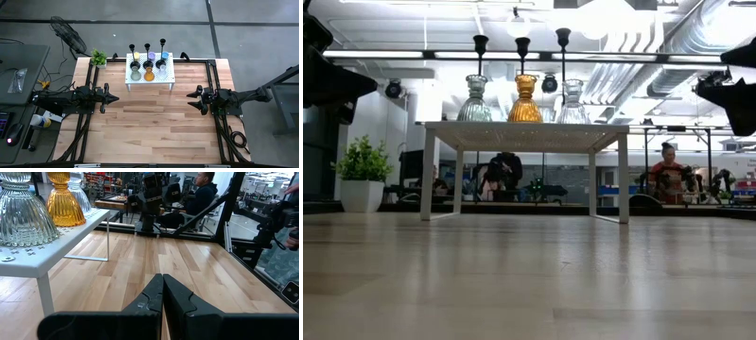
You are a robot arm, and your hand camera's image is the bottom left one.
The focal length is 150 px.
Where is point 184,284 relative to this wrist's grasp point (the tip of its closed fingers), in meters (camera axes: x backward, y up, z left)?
(-0.280, -0.050, -0.078)

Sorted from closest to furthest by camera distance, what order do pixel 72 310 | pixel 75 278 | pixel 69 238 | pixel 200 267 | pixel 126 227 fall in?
1. pixel 69 238
2. pixel 72 310
3. pixel 75 278
4. pixel 200 267
5. pixel 126 227

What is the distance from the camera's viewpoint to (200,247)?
0.65 metres

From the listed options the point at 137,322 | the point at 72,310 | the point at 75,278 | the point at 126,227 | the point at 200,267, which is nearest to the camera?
the point at 137,322

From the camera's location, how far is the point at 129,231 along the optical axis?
701mm

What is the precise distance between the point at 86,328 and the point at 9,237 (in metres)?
0.21

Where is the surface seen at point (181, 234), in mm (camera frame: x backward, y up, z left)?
(-741, 110, -151)

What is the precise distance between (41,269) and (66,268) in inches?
10.53

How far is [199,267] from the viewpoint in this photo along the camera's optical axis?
19.02 inches

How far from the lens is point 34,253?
16.4 cm

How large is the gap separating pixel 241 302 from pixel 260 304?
0.05 metres

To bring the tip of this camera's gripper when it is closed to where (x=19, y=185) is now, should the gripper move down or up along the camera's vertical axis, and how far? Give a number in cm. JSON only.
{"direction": "up", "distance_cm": 10.2}

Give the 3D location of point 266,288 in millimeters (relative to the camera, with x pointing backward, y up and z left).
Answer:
(-418, -87, -323)

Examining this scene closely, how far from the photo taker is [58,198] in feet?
0.82

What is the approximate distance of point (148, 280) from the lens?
1.271ft

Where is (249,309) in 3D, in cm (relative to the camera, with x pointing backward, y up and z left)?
(-33.4, -11.5, -22.0)

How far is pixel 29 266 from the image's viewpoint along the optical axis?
0.474 feet

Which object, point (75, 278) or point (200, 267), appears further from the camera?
point (200, 267)

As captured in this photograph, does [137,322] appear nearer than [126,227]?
Yes

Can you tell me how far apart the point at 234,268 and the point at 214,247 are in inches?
7.45

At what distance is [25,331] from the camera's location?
0.23 m

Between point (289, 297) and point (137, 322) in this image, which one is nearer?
point (137, 322)

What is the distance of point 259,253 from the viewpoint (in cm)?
81.2

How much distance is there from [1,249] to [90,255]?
0.30 m

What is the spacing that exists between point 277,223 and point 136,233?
2.048ft

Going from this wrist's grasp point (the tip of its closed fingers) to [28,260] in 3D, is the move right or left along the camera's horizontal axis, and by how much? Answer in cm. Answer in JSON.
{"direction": "left", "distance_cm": 13.4}

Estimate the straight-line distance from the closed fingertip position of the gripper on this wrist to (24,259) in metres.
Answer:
0.14
